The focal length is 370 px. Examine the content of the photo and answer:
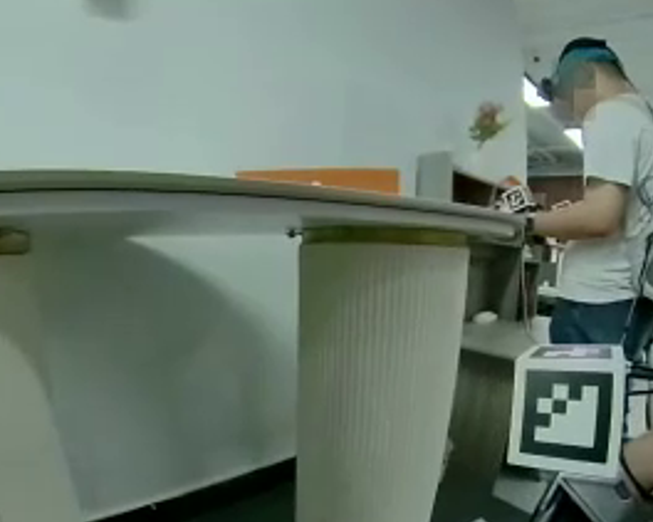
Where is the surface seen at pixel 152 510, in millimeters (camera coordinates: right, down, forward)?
(-447, 628, 752)

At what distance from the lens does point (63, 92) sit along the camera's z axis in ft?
2.17

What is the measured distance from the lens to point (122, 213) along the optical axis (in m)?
0.28

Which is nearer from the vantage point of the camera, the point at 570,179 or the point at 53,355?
the point at 53,355

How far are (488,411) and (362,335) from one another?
0.85 metres

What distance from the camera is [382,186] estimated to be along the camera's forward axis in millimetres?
564

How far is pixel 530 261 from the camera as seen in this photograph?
5.701ft

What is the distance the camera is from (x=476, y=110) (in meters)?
1.61

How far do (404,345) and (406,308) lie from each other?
0.06 meters

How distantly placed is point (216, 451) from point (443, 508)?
2.275ft

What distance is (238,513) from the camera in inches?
34.27

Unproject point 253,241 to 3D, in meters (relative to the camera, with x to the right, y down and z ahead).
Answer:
(-0.182, -0.053, 0.949)

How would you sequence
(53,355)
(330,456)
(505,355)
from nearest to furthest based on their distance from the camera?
(330,456), (53,355), (505,355)

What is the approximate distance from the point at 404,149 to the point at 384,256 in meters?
0.87

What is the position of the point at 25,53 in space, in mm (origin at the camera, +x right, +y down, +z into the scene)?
(-571, -460, 610)

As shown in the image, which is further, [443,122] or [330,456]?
[443,122]

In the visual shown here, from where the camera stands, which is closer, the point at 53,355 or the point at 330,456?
the point at 330,456

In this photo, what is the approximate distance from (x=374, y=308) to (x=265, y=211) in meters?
0.26

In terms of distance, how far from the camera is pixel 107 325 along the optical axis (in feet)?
2.35

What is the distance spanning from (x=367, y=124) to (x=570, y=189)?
5.33 meters

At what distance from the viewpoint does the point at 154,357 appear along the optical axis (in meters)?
0.78

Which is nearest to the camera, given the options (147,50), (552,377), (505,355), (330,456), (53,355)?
(552,377)

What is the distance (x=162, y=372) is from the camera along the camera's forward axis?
2.600ft
